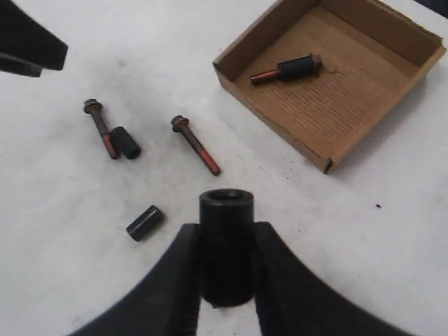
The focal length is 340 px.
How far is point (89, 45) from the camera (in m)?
0.43
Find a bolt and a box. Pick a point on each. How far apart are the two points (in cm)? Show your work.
Bolt: pixel (179, 122), depth ≈ 35.8 cm
Box: pixel (376, 54), depth ≈ 36.3 cm
Difference in the image plane ≈ 22.0 cm
Depth difference = 36.3 − 35.8 = 0.5 cm
Total distance = √(difference in the image plane² + depth difference²) = √(22.0² + 0.5²) = 22.0 cm
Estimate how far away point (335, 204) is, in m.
0.32
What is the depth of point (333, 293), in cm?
7.5
